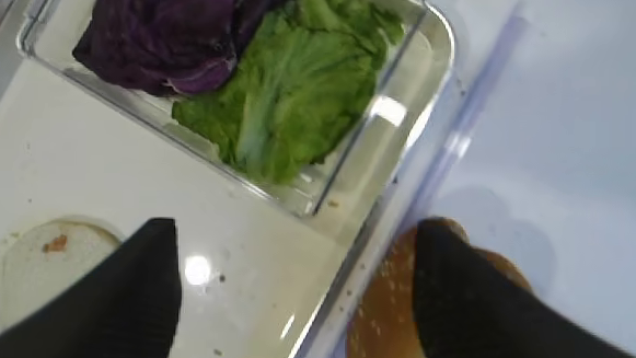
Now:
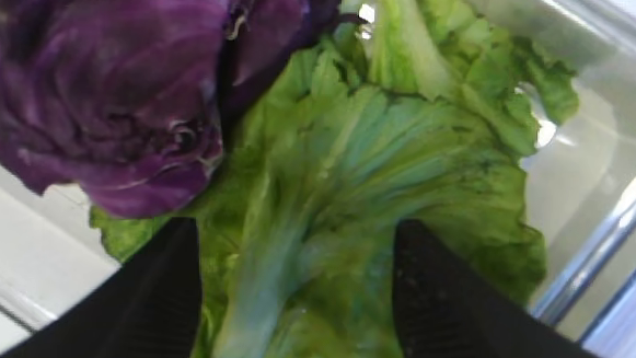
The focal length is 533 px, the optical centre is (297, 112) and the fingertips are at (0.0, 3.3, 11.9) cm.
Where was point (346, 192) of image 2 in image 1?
[294, 75]
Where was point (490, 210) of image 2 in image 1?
[358, 77]
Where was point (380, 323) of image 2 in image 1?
[313, 130]
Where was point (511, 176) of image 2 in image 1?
[367, 60]
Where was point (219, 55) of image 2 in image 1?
[232, 14]
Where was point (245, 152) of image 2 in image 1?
[246, 62]
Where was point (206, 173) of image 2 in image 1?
[228, 68]
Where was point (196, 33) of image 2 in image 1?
[221, 5]
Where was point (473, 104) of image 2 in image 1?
[348, 31]
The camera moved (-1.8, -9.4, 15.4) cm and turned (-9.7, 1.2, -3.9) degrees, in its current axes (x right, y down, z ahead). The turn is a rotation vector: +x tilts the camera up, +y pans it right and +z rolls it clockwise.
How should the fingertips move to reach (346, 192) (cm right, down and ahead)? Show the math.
Same point in image 1: (294, 75)
Lens distortion: small
Corrected for the turn = (294, 75) rotated by (9.7, -1.2, 3.9) degrees = (288, -18)
Disparity in y = -18 - 192 = -210 px
Pixels from centre = -18 - 112 = -130 px
Depth = (focal length * move down - pixels from centre * move ahead) / disparity = (533 * (-9.4) - (-130) * 15.4) / (-210) = (-5010.2 - (-2002)) / (-210) = -3008.2 / (-210) = 14.3 cm
Right of the camera = (x - centre x) * depth / focal length = (346 - 297) * 14.3 / 533 = 1.3 cm
Down from the camera = (y - centre y) * depth / focal length = (192 - 112) * 14.3 / 533 = 2.1 cm
From the fingertips = (right, down, depth) - fingertips = (1.3, 2.1, 14.3) - (0.0, 3.3, 11.9) = (1.3, -1.2, 2.4) cm
Between the fingers? no
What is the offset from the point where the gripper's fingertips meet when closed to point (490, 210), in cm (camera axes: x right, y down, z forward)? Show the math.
Same point in image 1: (358, 77)
Lens distortion: small
Corrected for the turn = (358, 77) rotated by (9.7, -1.2, 3.9) degrees = (354, -11)
Disparity in y = -11 - 210 = -221 px
Pixels from centre = -11 - 112 = -123 px
Depth = (focal length * move down - pixels from centre * move ahead) / disparity = (533 * (-9.4) - (-123) * 15.4) / (-221) = (-5010.2 - (-1894.2)) / (-221) = -3116 / (-221) = 14.1 cm
Right of the camera = (x - centre x) * depth / focal length = (490 - 297) * 14.1 / 533 = 5.1 cm
Down from the camera = (y - centre y) * depth / focal length = (210 - 112) * 14.1 / 533 = 2.6 cm
From the fingertips = (right, down, depth) - fingertips = (5.1, 2.6, 14.1) - (0.0, 3.3, 11.9) = (5.1, -0.7, 2.2) cm
Between the fingers? no
